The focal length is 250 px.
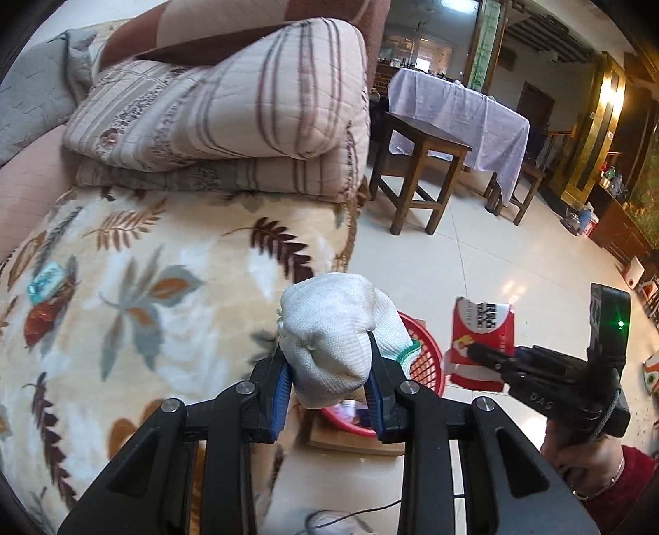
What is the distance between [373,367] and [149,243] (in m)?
0.348

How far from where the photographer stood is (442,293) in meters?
0.895

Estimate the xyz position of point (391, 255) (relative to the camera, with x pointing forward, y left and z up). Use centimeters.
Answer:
(100.1, -25.8, 7.6)

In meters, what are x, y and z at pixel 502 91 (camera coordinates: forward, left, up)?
(1.841, -2.041, 2.137)

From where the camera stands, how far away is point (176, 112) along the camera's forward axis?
263 mm

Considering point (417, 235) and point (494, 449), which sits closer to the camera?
point (494, 449)

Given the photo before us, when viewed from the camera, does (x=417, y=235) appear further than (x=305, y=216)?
Yes

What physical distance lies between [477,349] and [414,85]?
1591 millimetres

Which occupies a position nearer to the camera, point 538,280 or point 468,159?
point 538,280

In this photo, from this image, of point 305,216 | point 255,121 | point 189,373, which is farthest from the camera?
point 305,216

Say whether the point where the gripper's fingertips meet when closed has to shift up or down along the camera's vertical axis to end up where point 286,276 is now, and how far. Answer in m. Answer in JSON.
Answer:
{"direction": "up", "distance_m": 0.032}

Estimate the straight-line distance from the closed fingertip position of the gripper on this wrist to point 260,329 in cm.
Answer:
13.8

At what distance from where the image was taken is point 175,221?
0.331m

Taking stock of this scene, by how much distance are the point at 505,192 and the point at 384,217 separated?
3.369 ft

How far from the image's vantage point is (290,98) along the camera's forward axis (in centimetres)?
21.3

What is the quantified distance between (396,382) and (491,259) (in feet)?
4.374

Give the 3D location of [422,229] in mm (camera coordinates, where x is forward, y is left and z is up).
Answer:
(1182, -467, 222)

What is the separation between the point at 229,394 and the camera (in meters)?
0.072

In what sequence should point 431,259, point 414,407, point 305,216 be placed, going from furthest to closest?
point 431,259, point 305,216, point 414,407

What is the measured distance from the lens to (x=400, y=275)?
3.044 ft

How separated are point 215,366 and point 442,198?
1.112 meters

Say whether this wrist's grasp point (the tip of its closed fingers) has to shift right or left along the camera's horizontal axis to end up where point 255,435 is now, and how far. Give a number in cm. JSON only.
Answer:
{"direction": "left", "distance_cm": 2.2}

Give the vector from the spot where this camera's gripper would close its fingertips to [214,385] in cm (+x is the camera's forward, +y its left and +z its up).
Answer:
(6.6, 10.2, -6.5)

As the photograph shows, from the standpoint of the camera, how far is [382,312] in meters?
0.125

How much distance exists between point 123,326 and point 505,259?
5.004ft

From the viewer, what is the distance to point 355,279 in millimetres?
111

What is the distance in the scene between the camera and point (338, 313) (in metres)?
0.094
